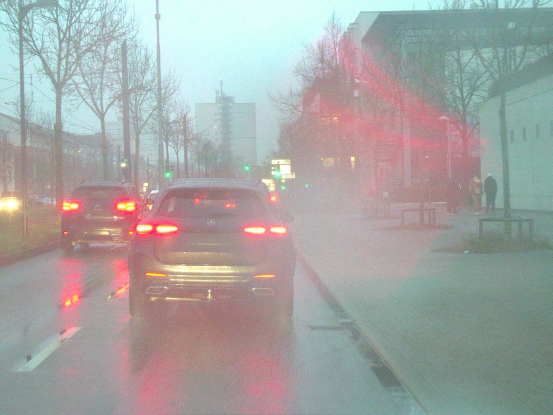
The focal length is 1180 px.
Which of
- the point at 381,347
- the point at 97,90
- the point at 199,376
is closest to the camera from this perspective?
the point at 381,347

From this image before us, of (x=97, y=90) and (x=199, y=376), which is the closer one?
(x=199, y=376)

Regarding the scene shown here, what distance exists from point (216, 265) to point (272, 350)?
1060 millimetres

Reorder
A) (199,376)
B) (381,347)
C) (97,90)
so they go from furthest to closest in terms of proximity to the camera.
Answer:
(97,90) > (199,376) > (381,347)

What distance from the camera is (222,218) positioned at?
12.4 m

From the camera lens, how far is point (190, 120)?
12.4 metres

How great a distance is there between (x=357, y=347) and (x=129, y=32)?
27932 millimetres

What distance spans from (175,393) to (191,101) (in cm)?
300

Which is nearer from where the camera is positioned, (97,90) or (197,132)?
(197,132)

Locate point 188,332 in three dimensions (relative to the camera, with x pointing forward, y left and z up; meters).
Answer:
(12.27, 0.91, -1.29)

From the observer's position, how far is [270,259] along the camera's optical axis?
40.7ft

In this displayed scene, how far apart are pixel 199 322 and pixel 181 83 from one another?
2482mm

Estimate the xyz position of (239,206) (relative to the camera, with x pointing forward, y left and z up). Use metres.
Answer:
(12.39, 0.39, 0.01)

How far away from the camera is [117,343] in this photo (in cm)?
1224

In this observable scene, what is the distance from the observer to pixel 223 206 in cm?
1240

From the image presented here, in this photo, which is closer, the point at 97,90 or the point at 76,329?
the point at 76,329

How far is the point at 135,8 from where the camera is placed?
40010mm

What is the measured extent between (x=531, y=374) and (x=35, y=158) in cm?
2259

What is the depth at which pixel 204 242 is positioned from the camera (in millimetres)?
12383

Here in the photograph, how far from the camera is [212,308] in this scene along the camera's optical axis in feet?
40.7

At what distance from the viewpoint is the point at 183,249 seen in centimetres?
1235

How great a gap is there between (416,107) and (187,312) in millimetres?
27029

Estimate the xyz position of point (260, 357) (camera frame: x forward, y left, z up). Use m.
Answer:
(12.29, 0.16, -1.54)
